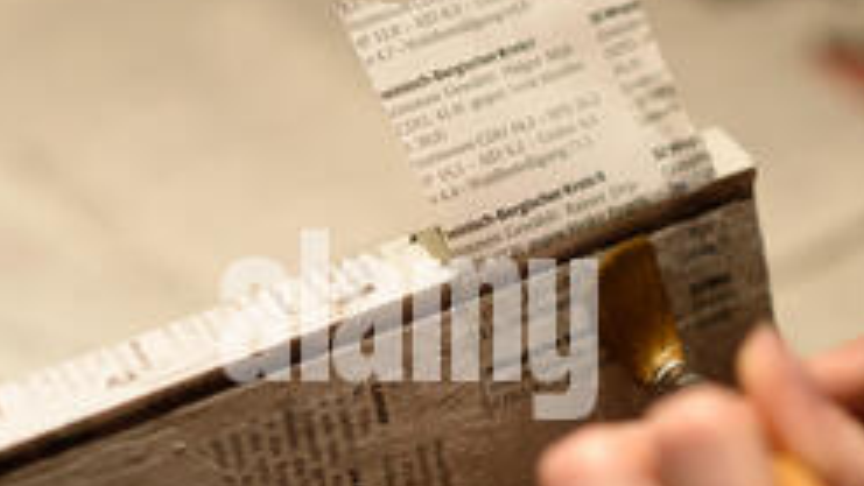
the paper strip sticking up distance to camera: 12.8 inches
